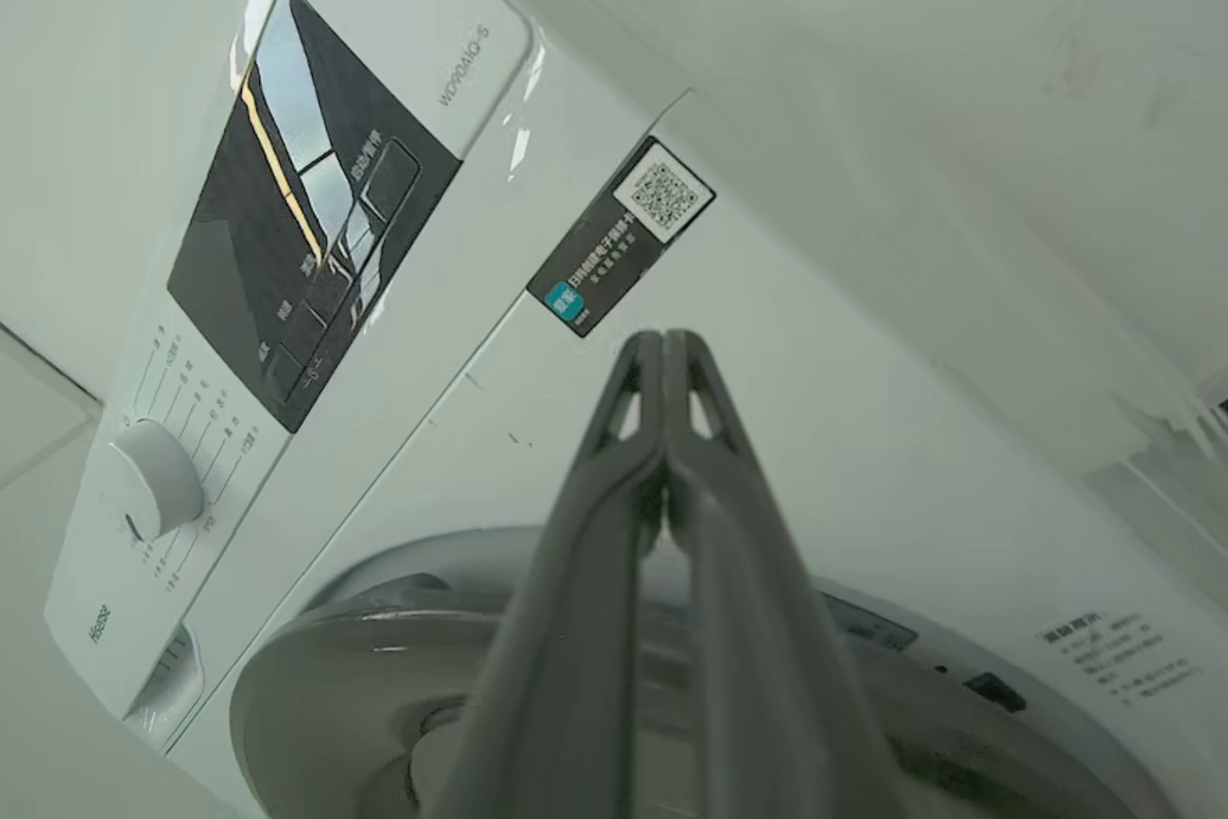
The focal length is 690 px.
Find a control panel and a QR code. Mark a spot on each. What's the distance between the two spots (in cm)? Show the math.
Control panel: at (313, 223), depth: about 23.5 cm
QR code: at (664, 195), depth: about 19.2 cm
Gap in the image plane: about 11.9 cm
Depth gap = 23.5 - 19.2 = 4.3 cm
Straight-line distance = sqrt(gap in the image plane^2 + depth gap^2) = sqrt(11.9^2 + 4.3^2) = 12.7 cm
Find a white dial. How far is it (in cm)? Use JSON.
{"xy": [152, 479], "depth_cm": 30.7}
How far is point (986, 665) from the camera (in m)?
0.244
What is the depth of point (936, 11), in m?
0.670
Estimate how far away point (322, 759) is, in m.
0.351
